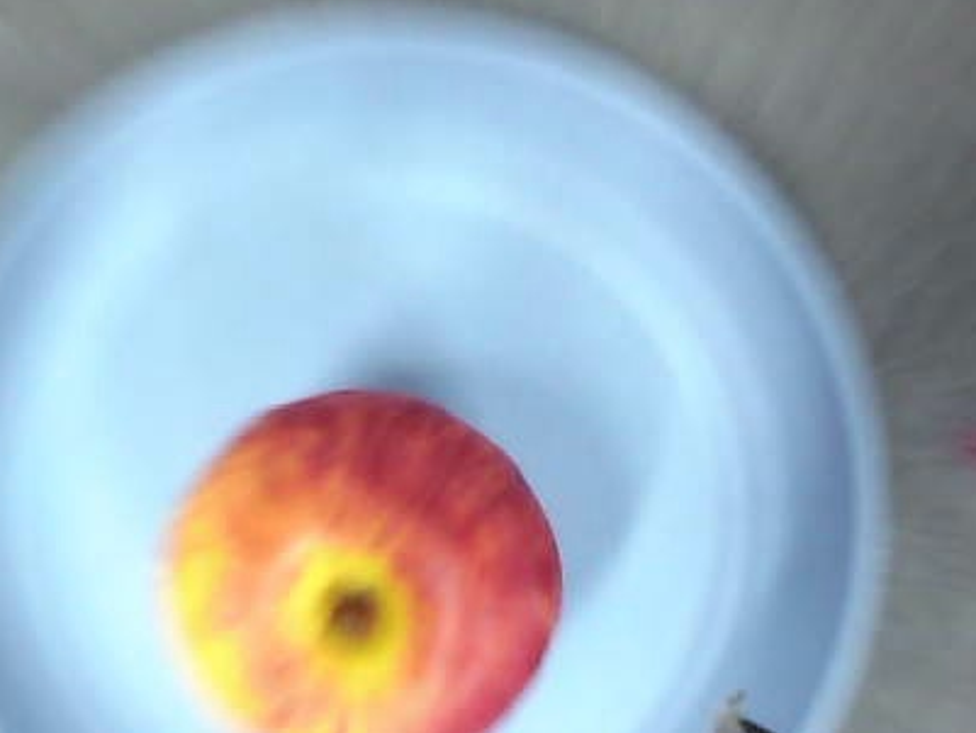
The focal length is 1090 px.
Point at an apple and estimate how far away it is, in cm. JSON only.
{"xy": [363, 563], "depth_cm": 18.2}
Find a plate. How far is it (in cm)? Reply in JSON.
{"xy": [451, 205], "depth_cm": 24.6}
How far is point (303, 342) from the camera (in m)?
0.249
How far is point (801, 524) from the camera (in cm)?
23.0
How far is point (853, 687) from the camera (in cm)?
24.3
